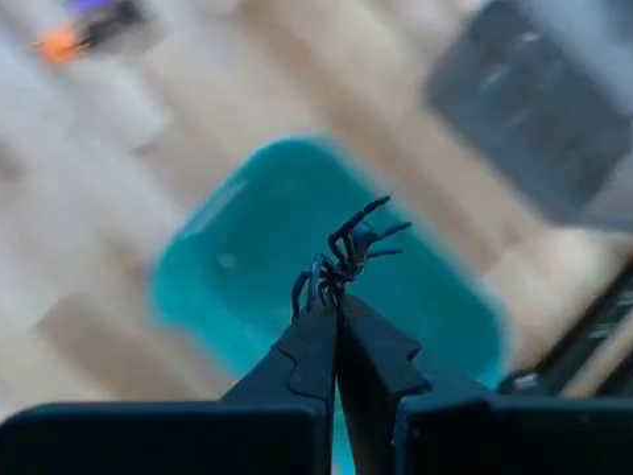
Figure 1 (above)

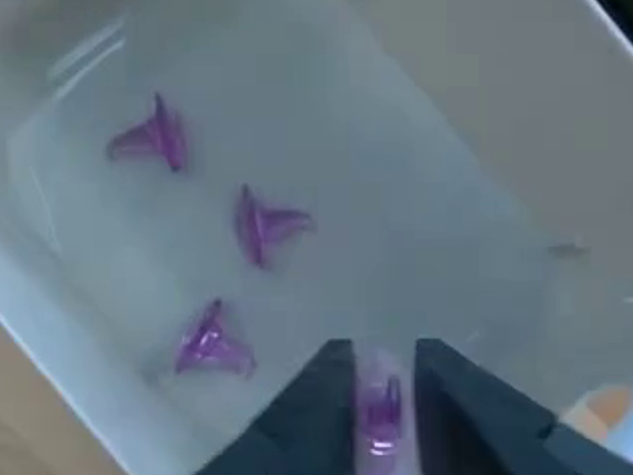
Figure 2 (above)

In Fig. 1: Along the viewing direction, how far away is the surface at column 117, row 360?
12.1 in.
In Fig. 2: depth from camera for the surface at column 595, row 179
I'd estimate 6.6 in.
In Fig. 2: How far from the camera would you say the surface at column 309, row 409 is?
Roughly 3.0 in from the viewpoint.
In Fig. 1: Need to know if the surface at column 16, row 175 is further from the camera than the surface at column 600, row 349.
No
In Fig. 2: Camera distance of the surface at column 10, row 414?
Maybe 7.5 in.
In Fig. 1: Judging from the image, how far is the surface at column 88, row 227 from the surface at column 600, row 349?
Estimated: 16.5 in.
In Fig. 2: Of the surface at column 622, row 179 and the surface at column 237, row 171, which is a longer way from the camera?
The surface at column 237, row 171, it's more distant.
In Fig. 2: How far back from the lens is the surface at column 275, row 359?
I'd say 7.8 in.
